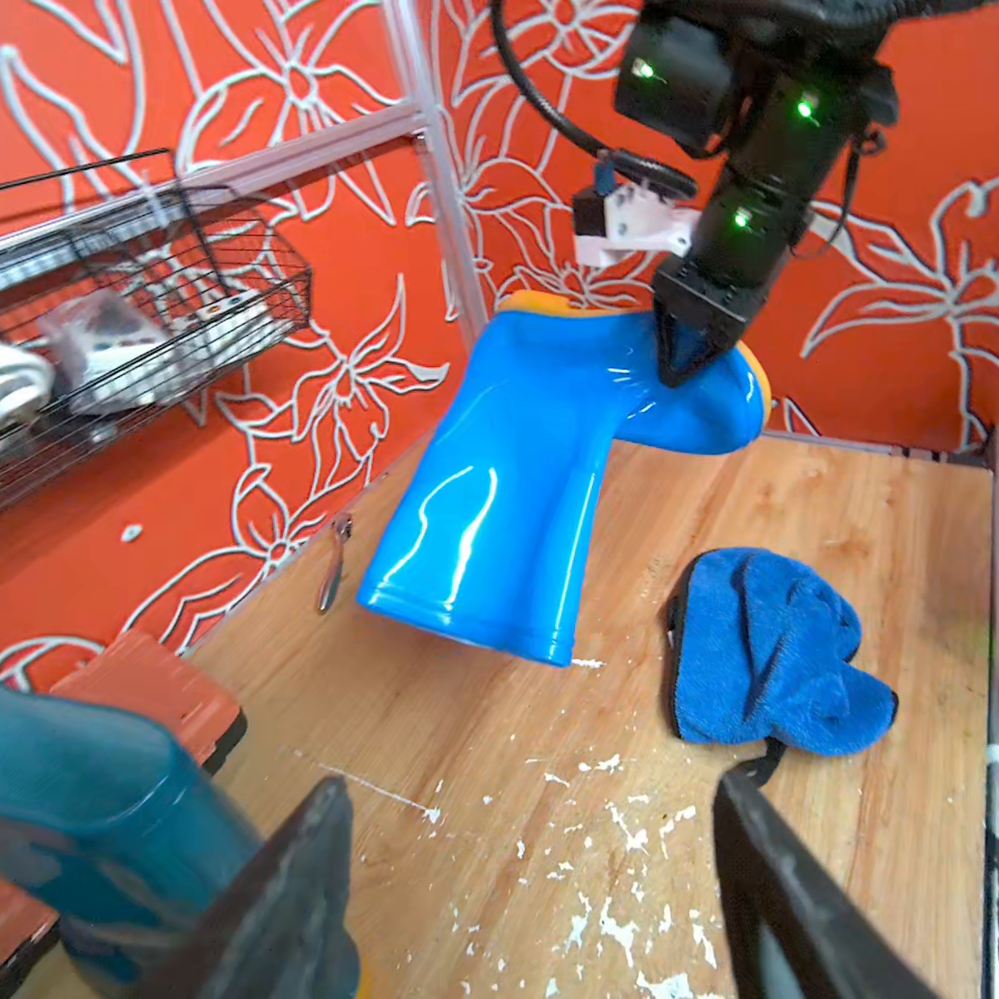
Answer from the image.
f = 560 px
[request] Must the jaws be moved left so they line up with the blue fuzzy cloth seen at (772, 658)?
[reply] nope
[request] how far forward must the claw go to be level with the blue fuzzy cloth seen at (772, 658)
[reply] 26.3 cm
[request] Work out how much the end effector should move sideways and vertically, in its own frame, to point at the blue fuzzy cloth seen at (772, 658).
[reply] right 18.9 cm / down 21.6 cm
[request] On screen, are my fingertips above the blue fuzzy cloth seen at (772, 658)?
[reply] nope
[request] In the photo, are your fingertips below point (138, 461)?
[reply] yep
